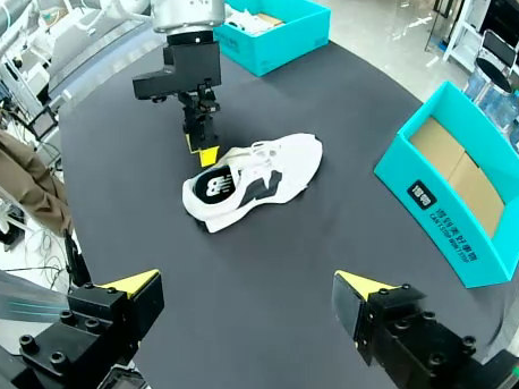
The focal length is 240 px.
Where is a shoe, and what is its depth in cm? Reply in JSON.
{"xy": [253, 176], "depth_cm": 39.5}
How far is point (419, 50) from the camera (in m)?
1.74
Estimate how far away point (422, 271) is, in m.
0.37
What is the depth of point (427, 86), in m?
1.53
